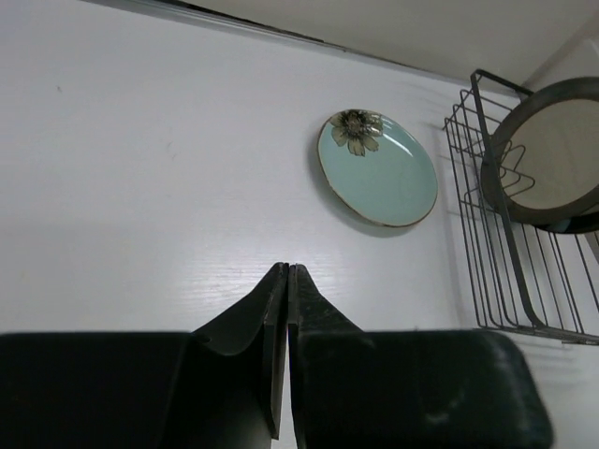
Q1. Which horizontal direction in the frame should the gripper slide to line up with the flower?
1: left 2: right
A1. 2

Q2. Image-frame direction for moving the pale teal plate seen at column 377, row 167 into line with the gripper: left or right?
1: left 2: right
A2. 1

